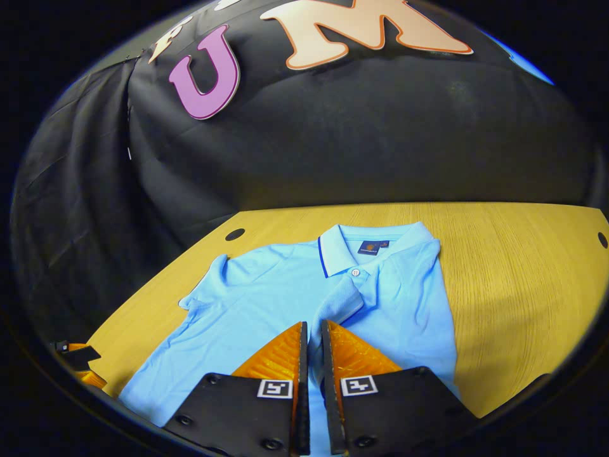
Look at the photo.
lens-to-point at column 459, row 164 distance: 26.4 centimeters
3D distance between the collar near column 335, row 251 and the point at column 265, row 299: 12.5 centimeters
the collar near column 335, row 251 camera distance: 28.9 centimeters
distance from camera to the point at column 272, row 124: 35.9 centimeters
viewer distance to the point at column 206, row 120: 40.2 centimeters
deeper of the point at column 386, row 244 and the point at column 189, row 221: The point at column 189, row 221
